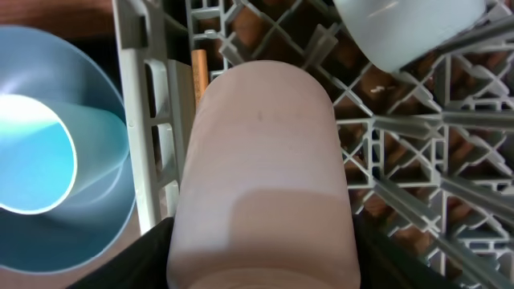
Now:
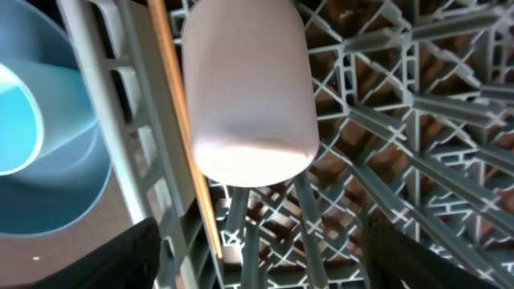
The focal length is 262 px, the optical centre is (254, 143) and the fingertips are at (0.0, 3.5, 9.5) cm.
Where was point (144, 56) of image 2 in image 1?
[182, 113]
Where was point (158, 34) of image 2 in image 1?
[197, 91]
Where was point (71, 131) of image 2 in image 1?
[102, 171]
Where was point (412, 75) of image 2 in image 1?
[441, 156]
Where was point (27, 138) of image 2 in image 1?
[61, 178]
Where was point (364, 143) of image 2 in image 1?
[386, 215]
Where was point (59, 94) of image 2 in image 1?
[97, 137]
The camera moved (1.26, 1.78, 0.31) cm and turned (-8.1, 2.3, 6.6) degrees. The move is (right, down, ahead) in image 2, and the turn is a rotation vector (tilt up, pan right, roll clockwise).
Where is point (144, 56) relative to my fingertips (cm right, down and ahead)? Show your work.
In image 1: (182, 113)
Lens distortion: small
Corrected for the turn = (182, 113) rotated by (8.1, -2.3, -6.6) degrees = (163, 84)
Shift in y = 84 - 56 = 28 px
Pixels from centre = 84 - 143 = -59 px
Depth = (focal length * move down - pixels from centre * move ahead) / shift = (262 * 1.78 - (-59) * 0.31) / 28 = (466.36 - (-18.29)) / 28 = 484.65 / 28 = 17.3 cm
Right of the camera = (x - centre x) * depth / focal length = (144 - 254) * 17.3 / 262 = -7.3 cm
Down from the camera = (y - centre y) * depth / focal length = (56 - 143) * 17.3 / 262 = -5.7 cm
From the fingertips = (right, down, depth) - fingertips = (-7.3, -5.7, 17.3) - (0.0, 3.5, 9.5) = (-7.3, -9.2, 7.8) cm
If I closed now, would that point be between the fingertips? no
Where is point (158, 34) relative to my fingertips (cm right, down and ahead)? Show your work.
In image 1: (197, 91)
Lens distortion: small
Corrected for the turn = (197, 91) rotated by (8.1, -2.3, -6.6) degrees = (175, 58)
Shift in y = 58 - 34 = 24 px
Pixels from centre = 58 - 143 = -85 px
Depth = (focal length * move down - pixels from centre * move ahead) / shift = (262 * 1.78 - (-85) * 0.31) / 24 = (466.36 - (-26.35)) / 24 = 492.71 / 24 = 20.5 cm
Right of the camera = (x - centre x) * depth / focal length = (158 - 254) * 20.5 / 262 = -7.5 cm
Down from the camera = (y - centre y) * depth / focal length = (34 - 143) * 20.5 / 262 = -8.5 cm
From the fingertips = (right, down, depth) - fingertips = (-7.5, -8.5, 20.5) - (0.0, 3.5, 9.5) = (-7.5, -12.0, 11.0) cm
If I closed now, would that point be between the fingertips? no
